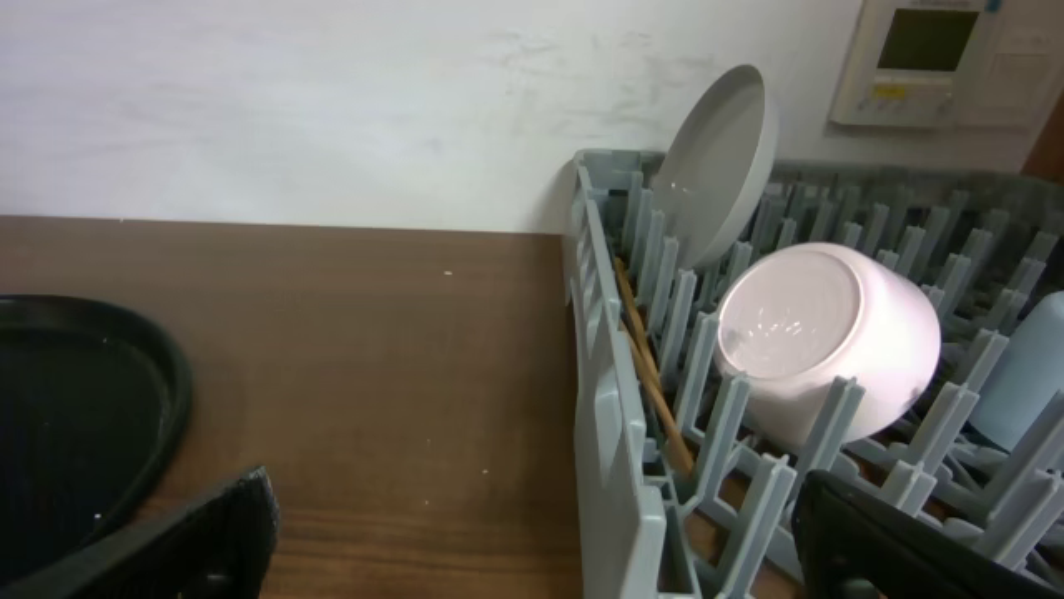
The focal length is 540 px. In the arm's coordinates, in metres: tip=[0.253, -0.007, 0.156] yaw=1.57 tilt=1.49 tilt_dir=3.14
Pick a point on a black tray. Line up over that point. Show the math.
Black tray: pixel (93, 366)
Spot straight below the gripper: below the picture
Gap right in the picture ~ -0.300 m
Gap up in the picture ~ 0.237 m
Picture right, in the arm's axes = (cos(yaw), sin(yaw)) = (cos(1.57), sin(1.57)) = (0.001, 1.000)
Picture up, in the arm's axes = (-sin(yaw), cos(yaw)) = (-1.000, 0.001)
Move = gap right * picture right + gap up * picture up = -0.300 * (0.001, 1.000) + 0.237 * (-1.000, 0.001) = (-0.237, -0.300) m
Goal = tip + move = (0.253, -0.007) + (-0.237, -0.300) = (0.016, -0.307) m
Length of the move = sqrt((-0.237)**2 + (-0.300)**2) = 0.382 m
Lined up before moving (within 0.02 m)? 0.382 >= 0.02, so no
